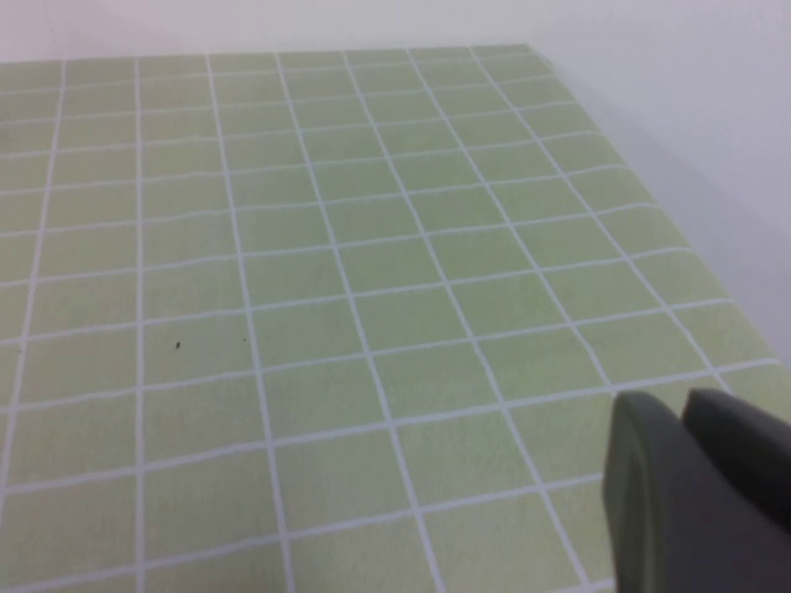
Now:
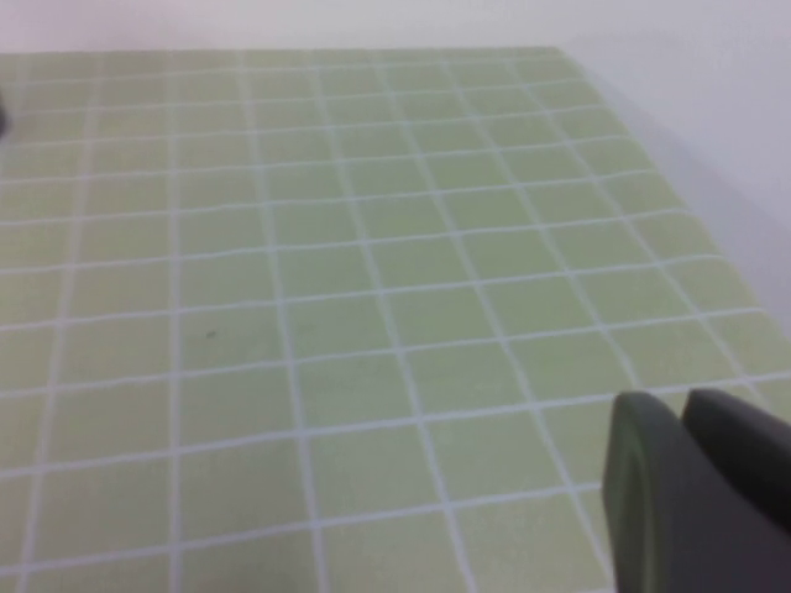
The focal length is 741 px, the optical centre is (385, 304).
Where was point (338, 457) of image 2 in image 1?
[307, 466]
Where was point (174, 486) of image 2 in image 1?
[141, 501]
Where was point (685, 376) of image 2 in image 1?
[653, 369]
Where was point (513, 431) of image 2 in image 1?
[484, 433]
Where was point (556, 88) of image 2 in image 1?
[526, 84]
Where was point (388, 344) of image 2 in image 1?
[358, 348]
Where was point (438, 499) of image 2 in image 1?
[408, 504]
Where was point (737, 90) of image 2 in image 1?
[707, 81]
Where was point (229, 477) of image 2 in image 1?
[196, 490]
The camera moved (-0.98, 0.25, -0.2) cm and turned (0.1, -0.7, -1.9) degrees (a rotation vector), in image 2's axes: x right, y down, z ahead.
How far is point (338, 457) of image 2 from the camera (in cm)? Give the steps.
Same point in image 1: (307, 466)
Lens distortion: small
With the camera's turn undone = (307, 466) rotated by (-0.1, 0.7, 1.9) degrees = (311, 465)
Disparity in x = 311 - 338 = -27 px
Pixels from centre = 311 - 385 = -74 px
Depth = (focal length × move right - pixels from centre × move ahead) / disparity = (741 × (-0.98) - (-74) × (-0.2)) / (-27) = (-726.18 - 14.8) / (-27) = -740.98 / (-27) = 27.4 cm
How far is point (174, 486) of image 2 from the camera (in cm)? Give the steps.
Same point in image 1: (141, 501)
Lens distortion: small
With the camera's turn undone = (141, 501) rotated by (-0.1, 0.7, 1.9) degrees = (145, 494)
Disparity in x = 145 - 174 = -29 px
Pixels from centre = 145 - 385 = -240 px
Depth = (focal length × move right - pixels from centre × move ahead) / disparity = (741 × (-0.98) - (-240) × (-0.2)) / (-29) = (-726.18 - 48) / (-29) = -774.18 / (-29) = 26.7 cm
